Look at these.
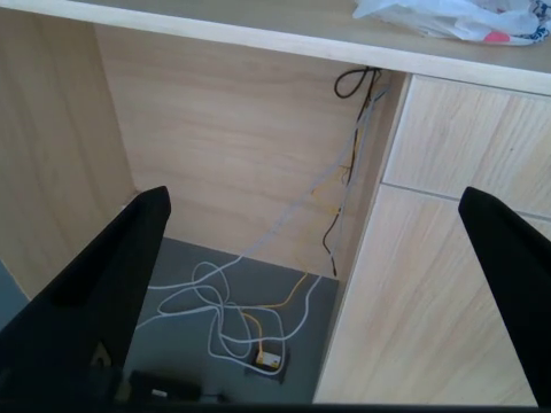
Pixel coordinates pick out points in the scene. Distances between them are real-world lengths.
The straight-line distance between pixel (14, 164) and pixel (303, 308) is 85 centimeters.
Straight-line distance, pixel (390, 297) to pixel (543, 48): 35 centimeters.
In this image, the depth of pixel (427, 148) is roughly 37 centimeters.
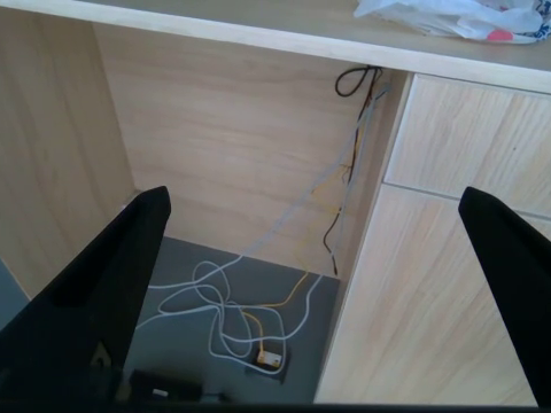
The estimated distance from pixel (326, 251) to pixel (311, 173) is 30 centimeters.
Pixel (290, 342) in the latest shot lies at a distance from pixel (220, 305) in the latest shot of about 25 centimeters.
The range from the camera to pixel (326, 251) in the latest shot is 121 centimeters.
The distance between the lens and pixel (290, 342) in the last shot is 113 centimeters.
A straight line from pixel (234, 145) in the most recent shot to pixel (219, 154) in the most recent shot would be 6 centimeters long.
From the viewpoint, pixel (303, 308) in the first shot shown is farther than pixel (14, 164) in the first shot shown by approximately 35 centimeters.
